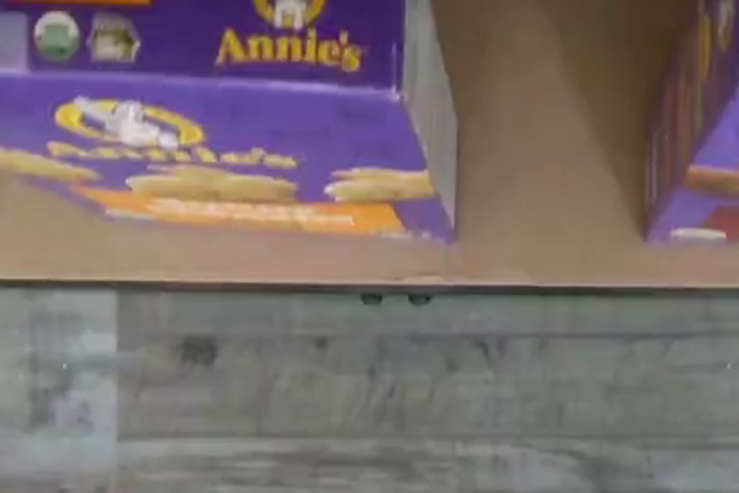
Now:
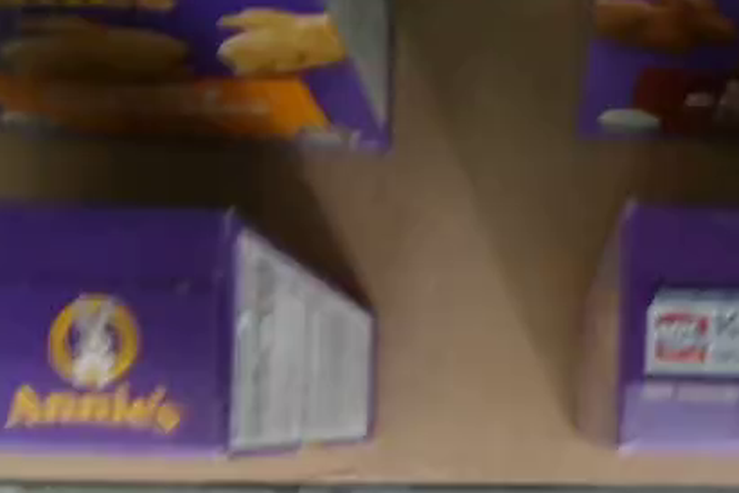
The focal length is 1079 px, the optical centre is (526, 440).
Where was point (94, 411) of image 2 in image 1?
[290, 50]
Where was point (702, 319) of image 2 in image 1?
out of view
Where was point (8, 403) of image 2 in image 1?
[217, 43]
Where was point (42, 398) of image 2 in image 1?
[243, 41]
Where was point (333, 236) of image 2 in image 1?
hidden
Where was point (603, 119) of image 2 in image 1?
out of view
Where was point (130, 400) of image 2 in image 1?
[318, 44]
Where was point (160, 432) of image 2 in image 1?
[346, 71]
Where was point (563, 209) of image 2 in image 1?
[634, 25]
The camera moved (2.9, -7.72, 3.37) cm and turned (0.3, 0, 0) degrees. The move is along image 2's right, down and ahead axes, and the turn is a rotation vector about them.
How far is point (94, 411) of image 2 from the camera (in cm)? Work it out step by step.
In image 1: (290, 50)
Lens distortion: small
With the camera's turn undone = (290, 50) rotated by (-0.3, 0, 0) degrees = (290, 56)
Parallax in y = 56 - 411 = -355 px
Pixels from centre = 56 - 440 = -384 px
Depth = (focal length * move down - pixels from centre * move ahead) / parallax = (1079 * (-7.72) - (-384) * 3.37) / (-355) = (-8329.88 - (-1294.08)) / (-355) = -7035.8 / (-355) = 19.8 cm
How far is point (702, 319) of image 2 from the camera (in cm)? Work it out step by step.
In image 1: out of view, so can't triangulate
Estimated depth: about 20.0 cm
